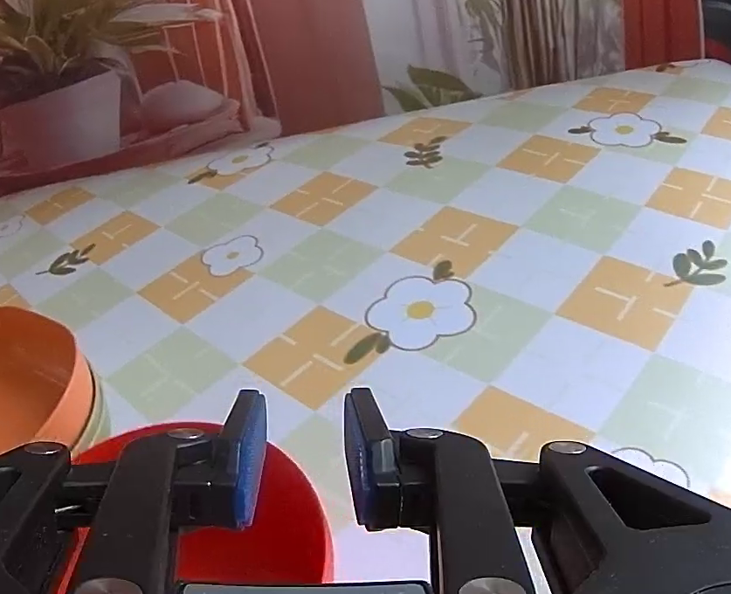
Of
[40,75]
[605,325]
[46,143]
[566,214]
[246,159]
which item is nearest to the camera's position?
[605,325]

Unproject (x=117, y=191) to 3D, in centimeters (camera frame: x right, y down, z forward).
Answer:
(-21.1, -8.8, 52.4)

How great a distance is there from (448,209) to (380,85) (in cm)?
30.3

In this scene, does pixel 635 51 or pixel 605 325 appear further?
pixel 635 51

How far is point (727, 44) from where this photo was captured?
0.715 metres

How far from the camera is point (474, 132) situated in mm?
486

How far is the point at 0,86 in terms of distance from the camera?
572mm

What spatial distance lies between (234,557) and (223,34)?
528 millimetres

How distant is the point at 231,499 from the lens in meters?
0.091

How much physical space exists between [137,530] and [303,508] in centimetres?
13.7

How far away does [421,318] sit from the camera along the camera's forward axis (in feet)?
1.105

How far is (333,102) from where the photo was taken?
66.6cm

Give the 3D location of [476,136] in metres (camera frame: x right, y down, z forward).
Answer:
(0.085, -0.120, 0.481)

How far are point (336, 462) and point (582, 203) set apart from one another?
22.5 cm

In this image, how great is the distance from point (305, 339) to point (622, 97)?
34.4 centimetres

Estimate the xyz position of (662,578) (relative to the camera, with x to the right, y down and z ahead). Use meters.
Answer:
(0.032, 0.030, 0.059)

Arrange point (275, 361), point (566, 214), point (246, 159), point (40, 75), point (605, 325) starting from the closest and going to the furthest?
point (605, 325) < point (275, 361) < point (566, 214) < point (246, 159) < point (40, 75)

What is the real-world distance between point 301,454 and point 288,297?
0.367 feet

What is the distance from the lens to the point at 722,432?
0.797 feet

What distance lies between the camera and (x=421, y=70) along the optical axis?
2.150 feet

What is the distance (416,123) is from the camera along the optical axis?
522 millimetres

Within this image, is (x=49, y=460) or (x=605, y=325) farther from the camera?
(x=605, y=325)

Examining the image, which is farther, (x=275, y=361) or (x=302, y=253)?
(x=302, y=253)
